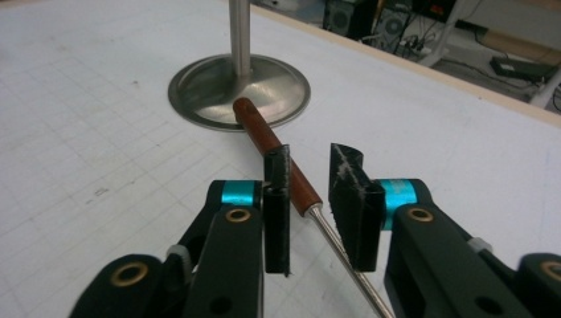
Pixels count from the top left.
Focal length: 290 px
I'd like to know the distance between the surface at 319,180 and the surface at 544,239.
Options: 310 millimeters | 41 millimeters | 158 millimeters | 81 millimeters
158 millimeters
Distance from camera to the surface at 218,199: does it exceed 41 millimeters?
Options: Yes | No
Yes
Estimate depth: the surface at 336,273.
Options: 171 millimeters | 79 millimeters
171 millimeters
Determine whether the surface at 151,49 or the surface at 544,239 is closer to the camera.
Options: the surface at 544,239 | the surface at 151,49
the surface at 544,239
Of the surface at 319,180 and the surface at 267,81, which has the smaller depth?
Options: the surface at 267,81 | the surface at 319,180
the surface at 319,180
Distance of the surface at 240,45 from the lens?
Options: 170 millimeters | 268 millimeters
268 millimeters
Work out how far the surface at 151,49 is from the surface at 267,81.
Options: 163 millimeters | 336 millimeters | 79 millimeters | 693 millimeters
163 millimeters
